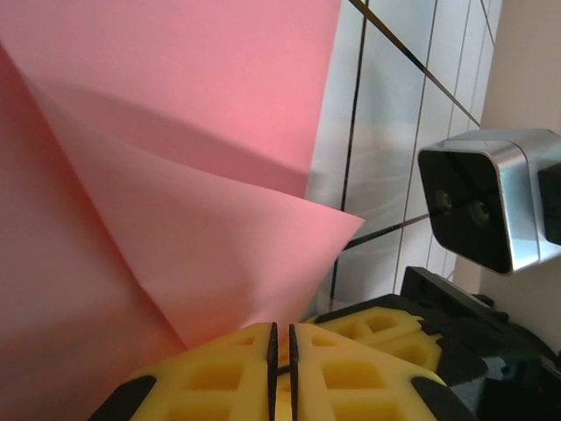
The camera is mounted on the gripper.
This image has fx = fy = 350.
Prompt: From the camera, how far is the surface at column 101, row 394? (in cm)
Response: 7.3

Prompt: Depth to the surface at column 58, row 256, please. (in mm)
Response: 62

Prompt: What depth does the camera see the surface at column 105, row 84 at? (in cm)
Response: 6.3

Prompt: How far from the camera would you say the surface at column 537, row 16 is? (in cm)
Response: 46.0

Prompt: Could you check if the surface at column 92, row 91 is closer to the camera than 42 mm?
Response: No.

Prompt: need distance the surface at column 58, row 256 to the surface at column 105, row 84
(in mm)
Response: 32

